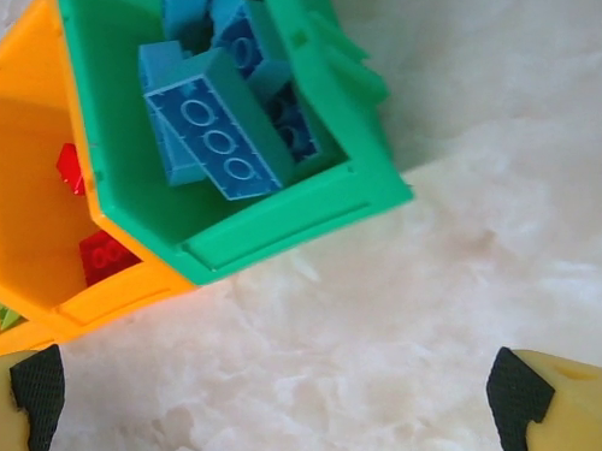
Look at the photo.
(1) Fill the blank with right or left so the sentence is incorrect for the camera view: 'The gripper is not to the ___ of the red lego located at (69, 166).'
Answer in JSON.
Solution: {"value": "right"}
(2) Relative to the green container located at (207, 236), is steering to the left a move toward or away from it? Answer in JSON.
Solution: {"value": "toward"}
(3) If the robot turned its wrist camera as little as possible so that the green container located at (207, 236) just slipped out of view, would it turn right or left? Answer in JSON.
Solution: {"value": "right"}
